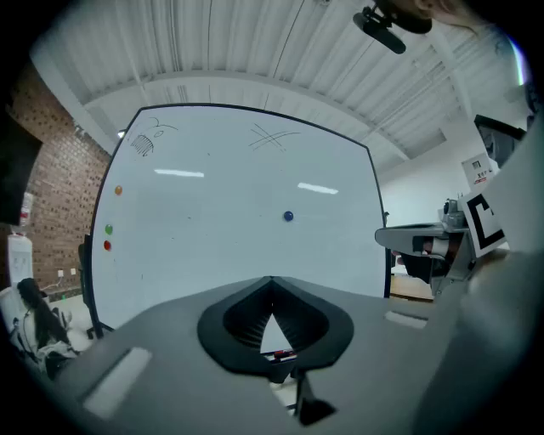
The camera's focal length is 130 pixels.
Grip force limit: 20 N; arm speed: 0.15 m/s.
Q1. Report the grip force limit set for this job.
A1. 20 N

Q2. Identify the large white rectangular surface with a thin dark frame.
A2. It is a whiteboard.

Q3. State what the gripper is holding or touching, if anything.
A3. The gripper doesn't appear to be holding anything.

Q4. From the camera, how far is the magnet at (289, 217)?
A4. approximately 37.7 cm

Q5. Which is further into the scene, pixel (346, 262) or pixel (178, 288)?
A5. pixel (346, 262)

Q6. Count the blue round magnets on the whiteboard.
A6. One blue magnet.

